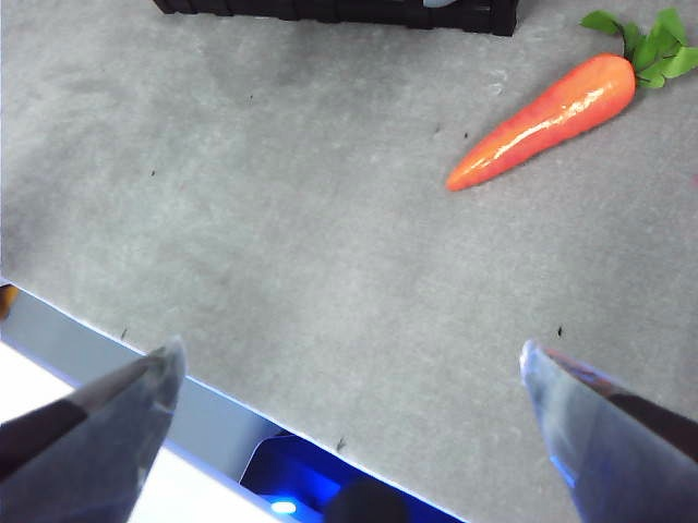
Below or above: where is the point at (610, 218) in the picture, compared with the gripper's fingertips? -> Above.
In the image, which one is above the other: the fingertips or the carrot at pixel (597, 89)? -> The carrot at pixel (597, 89).
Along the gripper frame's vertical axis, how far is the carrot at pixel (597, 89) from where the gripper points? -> 5.9 cm up.
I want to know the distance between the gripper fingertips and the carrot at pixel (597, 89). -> 28.6 cm.
